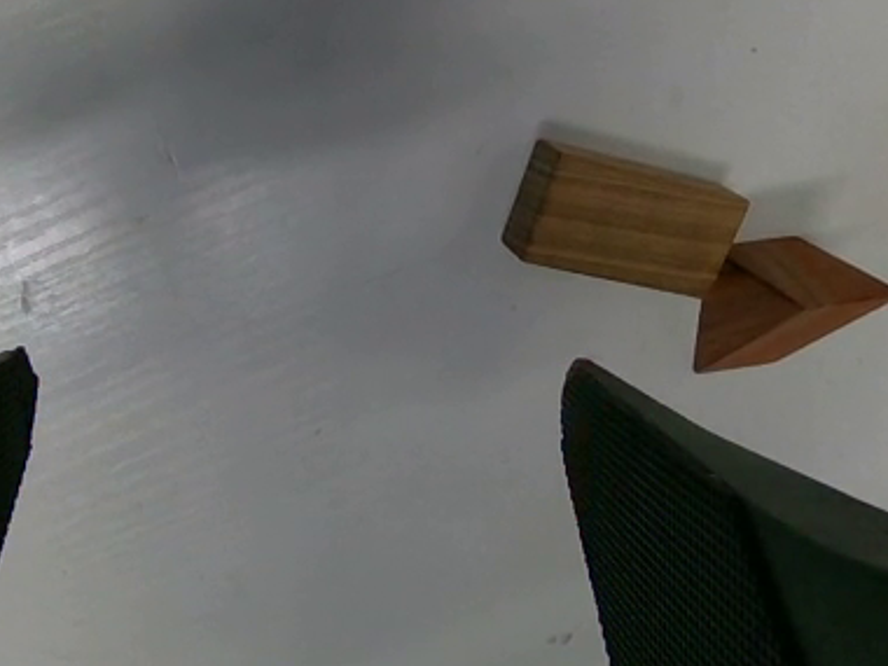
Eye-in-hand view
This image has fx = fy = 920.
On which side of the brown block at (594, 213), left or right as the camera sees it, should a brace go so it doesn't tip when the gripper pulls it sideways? Left.
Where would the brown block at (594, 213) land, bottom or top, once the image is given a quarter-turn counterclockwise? Top.
